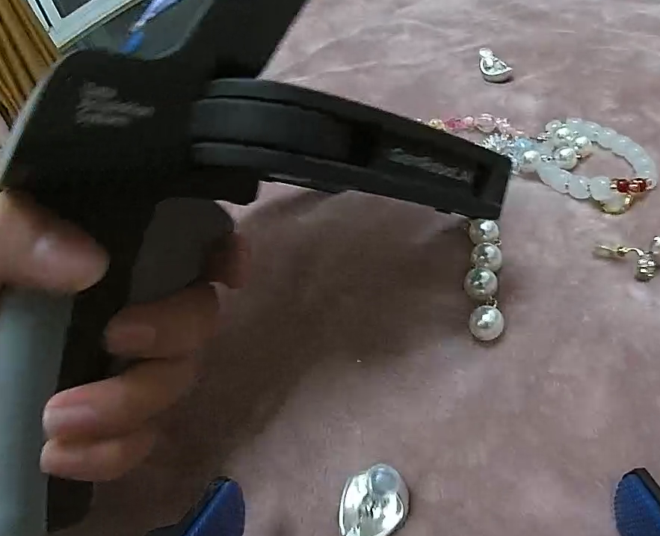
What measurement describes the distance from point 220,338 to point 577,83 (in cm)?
27.4

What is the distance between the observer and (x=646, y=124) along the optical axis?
211 mm

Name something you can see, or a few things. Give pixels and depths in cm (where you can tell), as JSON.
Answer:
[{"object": "pearl drop strand", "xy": [484, 280]}, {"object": "silver heart charm", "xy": [371, 513], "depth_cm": 12.6}, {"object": "earring", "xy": [643, 256], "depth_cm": 15.2}]

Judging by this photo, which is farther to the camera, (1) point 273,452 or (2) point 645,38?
(2) point 645,38

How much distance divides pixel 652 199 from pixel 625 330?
0.081 metres

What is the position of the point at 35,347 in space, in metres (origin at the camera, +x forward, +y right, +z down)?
(0.126, -0.098, 0.020)

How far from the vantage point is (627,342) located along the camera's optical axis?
0.433 feet

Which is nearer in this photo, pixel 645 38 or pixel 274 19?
pixel 274 19

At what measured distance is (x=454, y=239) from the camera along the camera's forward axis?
20.0cm

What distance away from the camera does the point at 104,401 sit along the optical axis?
12.5 cm

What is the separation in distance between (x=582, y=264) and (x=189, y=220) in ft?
0.486

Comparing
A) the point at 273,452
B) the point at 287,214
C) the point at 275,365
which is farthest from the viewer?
the point at 287,214

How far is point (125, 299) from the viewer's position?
133 mm

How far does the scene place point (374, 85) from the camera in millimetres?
351

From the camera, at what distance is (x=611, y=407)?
0.119 m

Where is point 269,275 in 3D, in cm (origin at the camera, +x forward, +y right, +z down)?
(23.3, -3.1, 0.3)

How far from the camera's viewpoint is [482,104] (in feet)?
0.917

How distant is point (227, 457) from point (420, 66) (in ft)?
1.059
